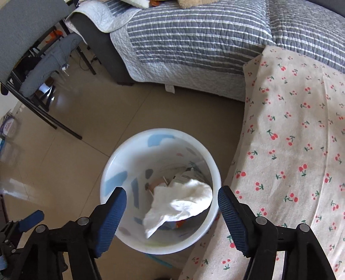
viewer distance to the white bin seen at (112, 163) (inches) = 9.7
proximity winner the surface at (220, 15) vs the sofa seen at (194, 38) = surface at (220, 15)
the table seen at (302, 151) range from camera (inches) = 6.4
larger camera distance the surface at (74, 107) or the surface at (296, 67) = surface at (74, 107)
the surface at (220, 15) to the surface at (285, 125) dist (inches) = 12.3
